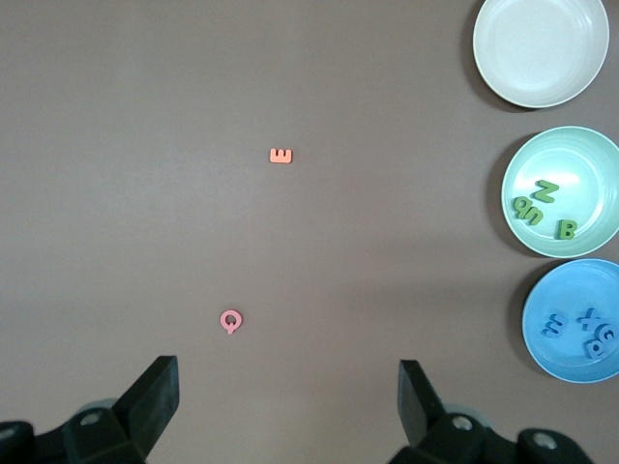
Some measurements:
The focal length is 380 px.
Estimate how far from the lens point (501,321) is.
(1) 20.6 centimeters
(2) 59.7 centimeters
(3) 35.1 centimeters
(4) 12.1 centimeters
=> (2)
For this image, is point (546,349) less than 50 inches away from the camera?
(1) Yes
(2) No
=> (1)
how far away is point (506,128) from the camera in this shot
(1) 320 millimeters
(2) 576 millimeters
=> (2)
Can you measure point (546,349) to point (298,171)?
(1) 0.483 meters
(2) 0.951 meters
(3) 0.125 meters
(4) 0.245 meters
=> (1)
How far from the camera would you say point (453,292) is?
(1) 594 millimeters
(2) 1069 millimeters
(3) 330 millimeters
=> (1)
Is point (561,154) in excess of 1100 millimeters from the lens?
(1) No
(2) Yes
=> (1)
